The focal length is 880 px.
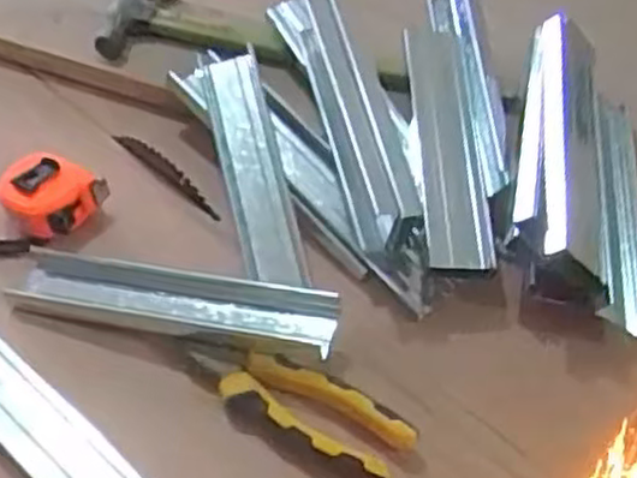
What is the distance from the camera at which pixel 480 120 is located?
2.489 ft

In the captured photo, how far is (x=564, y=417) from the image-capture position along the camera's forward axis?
2.028ft

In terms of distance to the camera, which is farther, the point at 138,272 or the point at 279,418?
the point at 138,272

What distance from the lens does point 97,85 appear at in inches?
31.88

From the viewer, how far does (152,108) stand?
0.797m

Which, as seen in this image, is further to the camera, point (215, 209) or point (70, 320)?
point (215, 209)

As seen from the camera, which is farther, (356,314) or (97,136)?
(97,136)

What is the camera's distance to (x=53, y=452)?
576 mm

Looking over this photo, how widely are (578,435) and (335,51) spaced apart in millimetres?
373

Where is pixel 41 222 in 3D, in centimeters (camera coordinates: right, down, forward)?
(-21.1, -1.2, 68.7)

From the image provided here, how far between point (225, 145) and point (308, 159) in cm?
6.9

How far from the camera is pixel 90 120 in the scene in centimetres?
80.0

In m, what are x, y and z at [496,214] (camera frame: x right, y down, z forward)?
(0.144, -0.020, 0.709)

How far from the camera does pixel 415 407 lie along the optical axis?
62.1cm

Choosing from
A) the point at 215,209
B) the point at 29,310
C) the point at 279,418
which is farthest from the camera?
the point at 215,209

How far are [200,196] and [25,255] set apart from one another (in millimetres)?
143

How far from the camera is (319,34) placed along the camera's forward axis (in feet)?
2.550

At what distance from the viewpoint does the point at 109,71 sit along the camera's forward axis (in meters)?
0.804

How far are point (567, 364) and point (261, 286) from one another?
0.235 m

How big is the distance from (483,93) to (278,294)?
0.280 metres

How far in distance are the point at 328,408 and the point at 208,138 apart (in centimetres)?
28.7

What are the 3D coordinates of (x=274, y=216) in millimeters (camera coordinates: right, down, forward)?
(-34, -17, 695)

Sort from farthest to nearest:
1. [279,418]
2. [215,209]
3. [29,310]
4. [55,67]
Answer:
[55,67]
[215,209]
[29,310]
[279,418]
